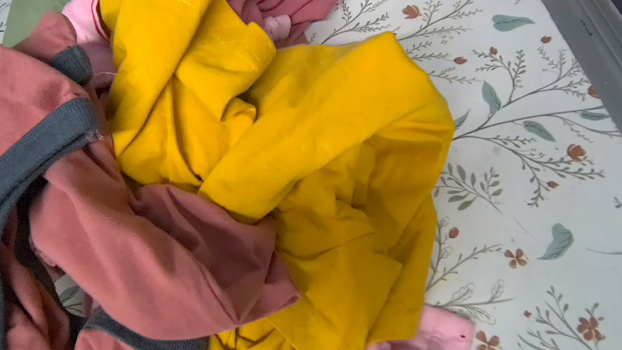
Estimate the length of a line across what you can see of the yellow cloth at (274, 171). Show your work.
Real span ≈ 19.5 cm
Edges: (136, 180), (444, 161)
Span in the image = √((444 - 136)² + (180 - 161)²) = 309 px
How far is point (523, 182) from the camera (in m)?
0.258
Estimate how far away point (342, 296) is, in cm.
22.5
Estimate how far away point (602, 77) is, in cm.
30.0
